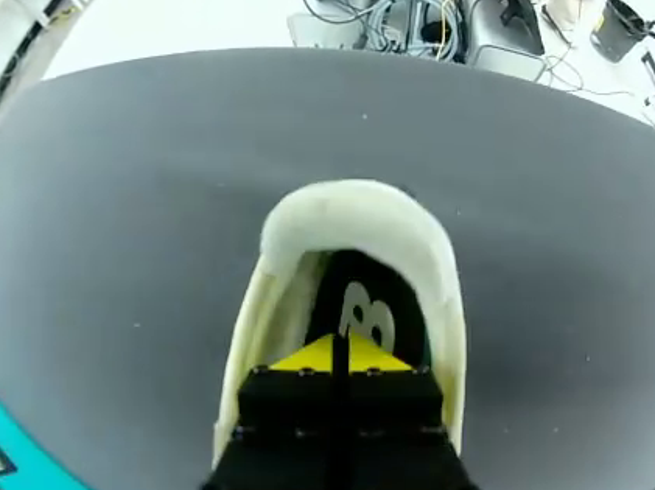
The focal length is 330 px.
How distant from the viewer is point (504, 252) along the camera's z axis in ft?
0.571

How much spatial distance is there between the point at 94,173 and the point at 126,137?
0.042 m

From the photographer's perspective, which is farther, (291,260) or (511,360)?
(511,360)

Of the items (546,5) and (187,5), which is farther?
(187,5)

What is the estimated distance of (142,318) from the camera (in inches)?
7.50

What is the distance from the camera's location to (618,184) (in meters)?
0.171

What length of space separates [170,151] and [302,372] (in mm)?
193

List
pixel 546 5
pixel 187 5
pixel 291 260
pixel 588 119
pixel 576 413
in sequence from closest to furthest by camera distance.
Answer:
pixel 291 260 < pixel 576 413 < pixel 588 119 < pixel 546 5 < pixel 187 5

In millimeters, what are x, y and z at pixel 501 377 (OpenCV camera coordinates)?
(100, 79, 161)

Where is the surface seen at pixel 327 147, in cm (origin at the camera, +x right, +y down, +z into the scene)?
(0.0, -6.1, 19.7)

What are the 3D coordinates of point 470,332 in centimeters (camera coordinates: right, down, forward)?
(8.0, 5.0, 16.8)

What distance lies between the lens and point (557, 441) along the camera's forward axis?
0.481 feet

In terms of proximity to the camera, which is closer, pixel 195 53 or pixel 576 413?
pixel 576 413

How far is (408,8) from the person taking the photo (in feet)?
2.519

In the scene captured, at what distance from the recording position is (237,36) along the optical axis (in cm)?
119.3

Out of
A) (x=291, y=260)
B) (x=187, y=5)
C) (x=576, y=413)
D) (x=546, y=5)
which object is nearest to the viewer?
(x=291, y=260)

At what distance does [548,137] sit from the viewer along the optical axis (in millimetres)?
183

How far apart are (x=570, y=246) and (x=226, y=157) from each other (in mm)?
233

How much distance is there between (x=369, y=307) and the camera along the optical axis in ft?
0.400

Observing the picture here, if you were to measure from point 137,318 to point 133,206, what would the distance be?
80 mm

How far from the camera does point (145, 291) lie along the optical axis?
194mm

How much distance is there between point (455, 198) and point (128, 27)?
6.892 ft

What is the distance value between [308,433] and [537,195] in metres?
0.191
